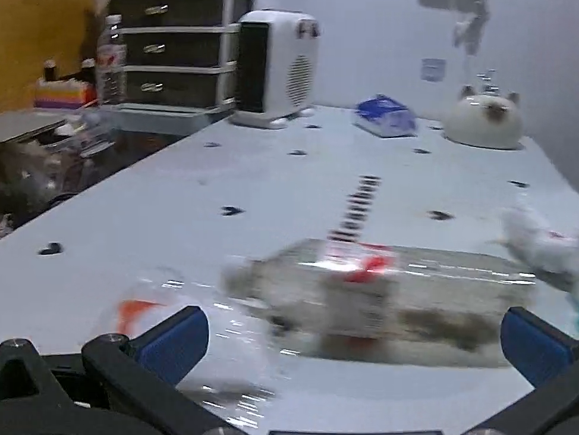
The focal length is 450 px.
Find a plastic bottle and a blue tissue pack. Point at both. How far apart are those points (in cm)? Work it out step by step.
Plastic bottle: at (112, 50), depth ≈ 86.6 cm
Blue tissue pack: at (386, 118), depth ≈ 86.7 cm
Difference in the image plane ≈ 64.4 cm
Depth difference = 86.7 - 86.6 = 0.1 cm
Straight-line distance = sqrt(difference in the image plane^2 + depth difference^2) = sqrt(64.4^2 + 0.1^2) = 64.4 cm
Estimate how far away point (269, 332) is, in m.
0.31
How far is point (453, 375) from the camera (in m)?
0.29
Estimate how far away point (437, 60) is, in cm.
103.8
